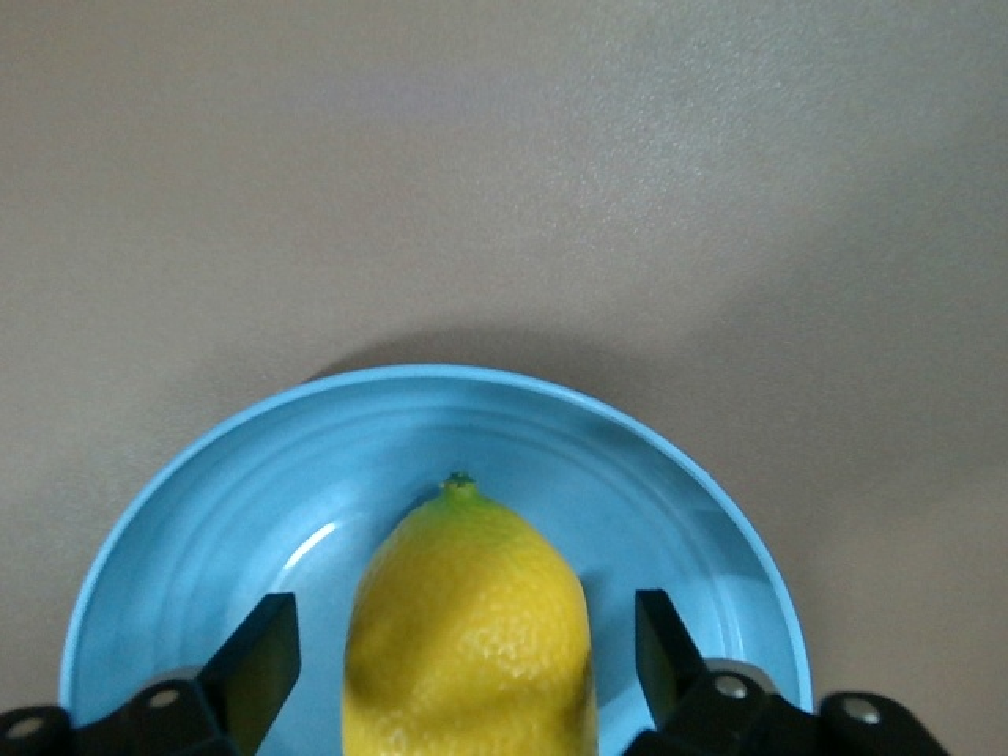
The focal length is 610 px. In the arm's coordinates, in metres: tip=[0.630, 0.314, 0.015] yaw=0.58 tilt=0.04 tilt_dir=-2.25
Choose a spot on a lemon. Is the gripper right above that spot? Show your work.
Lemon: pixel (470, 644)
Spot straight below the gripper: (467, 602)
Gap right in the image ≈ 0.005 m
Gap up in the image ≈ 0.013 m, ignoring height (the point only appears below the landing spot because of the viewpoint)
Image right, in the arm's axes = (cos(yaw), sin(yaw)) = (cos(0.58), sin(0.58)) = (0.836, 0.548)
Image up, in the arm's axes = (-sin(yaw), cos(yaw)) = (-0.548, 0.836)
Move = gap right * image right + gap up * image up = 0.005 * (0.836, 0.548) + 0.013 * (-0.548, 0.836) = (-0.003, 0.014) m
Target = tip + move = (0.630, 0.314) + (-0.003, 0.014) = (0.627, 0.328) m
Length of the move = sqrt((-0.003)^2 + 0.014^2) = 0.014 m
Lined up (within 0.02 m)? 0.014 < 0.02, so yes
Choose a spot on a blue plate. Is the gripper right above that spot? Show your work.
Blue plate: pixel (281, 503)
Spot straight below the gripper: (467, 602)
Gap right in the image ≈ -0.052 m
Gap up in the image ≈ 0.026 m
Image right, in the arm's axes = (cos(yaw), sin(yaw)) = (cos(0.58), sin(0.58)) = (0.836, 0.548)
Image up, in the arm's axes = (-sin(yaw), cos(yaw)) = (-0.548, 0.836)
Move = gap right * image right + gap up * image up = -0.052 * (0.836, 0.548) + 0.026 * (-0.548, 0.836) = (-0.058, -0.007) m
Target = tip + move = (0.630, 0.314) + (-0.058, -0.007) = (0.572, 0.307) m
Length of the move = sqrt((-0.058)^2 + (-0.007)^2) = 0.058 m
Lined up (within 0.02 m)? 0.058 >= 0.02, so no
